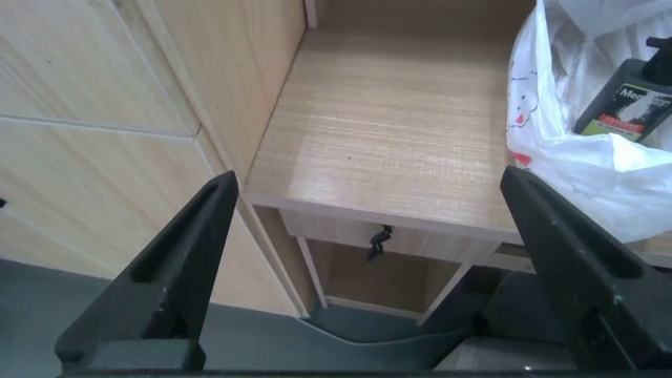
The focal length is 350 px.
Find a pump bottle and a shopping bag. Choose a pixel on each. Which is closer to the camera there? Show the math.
Pump bottle: pixel (630, 100), depth ≈ 33.5 cm
Shopping bag: pixel (588, 167), depth ≈ 25.7 cm
Compare the depths: 25.7 < 33.5
Answer: shopping bag
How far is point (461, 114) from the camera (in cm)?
42.5
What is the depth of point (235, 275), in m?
0.63
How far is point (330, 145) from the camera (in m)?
0.41
